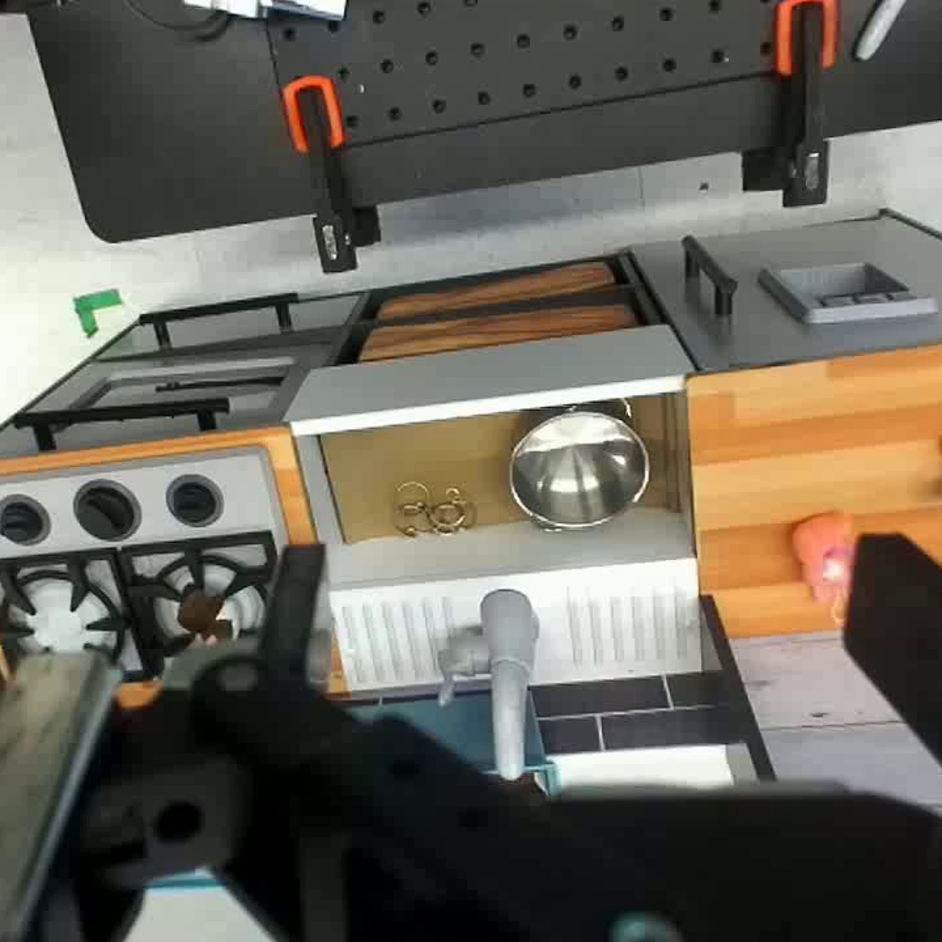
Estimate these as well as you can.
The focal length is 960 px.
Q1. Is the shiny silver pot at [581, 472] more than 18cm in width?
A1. No

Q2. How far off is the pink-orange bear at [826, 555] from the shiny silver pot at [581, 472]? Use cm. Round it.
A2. 21cm

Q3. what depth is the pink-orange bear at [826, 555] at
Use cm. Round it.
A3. 78cm

